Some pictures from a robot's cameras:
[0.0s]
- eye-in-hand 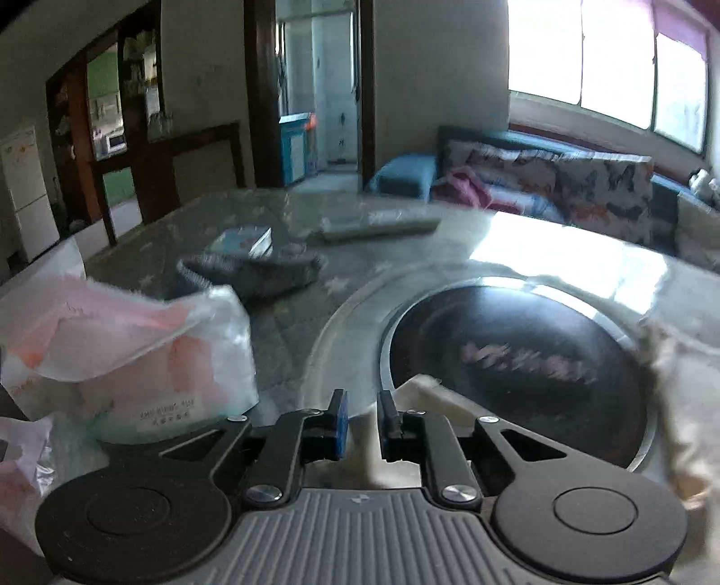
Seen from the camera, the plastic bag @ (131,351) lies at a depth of 15 cm.
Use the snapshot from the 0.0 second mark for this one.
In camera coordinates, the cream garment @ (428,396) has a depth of 19 cm.
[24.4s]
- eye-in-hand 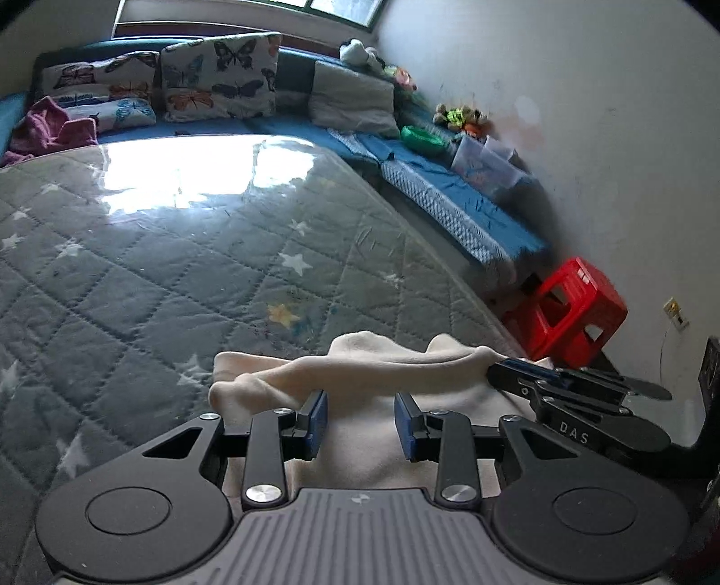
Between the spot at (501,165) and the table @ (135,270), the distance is 184 cm.
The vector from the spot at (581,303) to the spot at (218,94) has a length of 188 cm.
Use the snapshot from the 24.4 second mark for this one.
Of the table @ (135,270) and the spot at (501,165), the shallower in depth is the table @ (135,270).
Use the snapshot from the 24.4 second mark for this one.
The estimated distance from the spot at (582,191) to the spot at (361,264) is 182 cm.
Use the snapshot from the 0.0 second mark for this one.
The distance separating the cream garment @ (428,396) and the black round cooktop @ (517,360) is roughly 10 cm.
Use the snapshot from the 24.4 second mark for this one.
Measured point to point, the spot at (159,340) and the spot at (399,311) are 20 cm apart.
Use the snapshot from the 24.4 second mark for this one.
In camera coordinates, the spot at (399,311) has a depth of 29 cm.
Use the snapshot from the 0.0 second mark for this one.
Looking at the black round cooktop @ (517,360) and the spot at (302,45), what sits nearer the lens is the black round cooktop @ (517,360).
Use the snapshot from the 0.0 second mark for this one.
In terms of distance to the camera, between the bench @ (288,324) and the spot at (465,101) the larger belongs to the spot at (465,101).
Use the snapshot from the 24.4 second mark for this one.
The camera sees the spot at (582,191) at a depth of 148 cm.
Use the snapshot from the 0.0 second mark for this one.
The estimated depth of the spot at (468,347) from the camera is 25 cm.
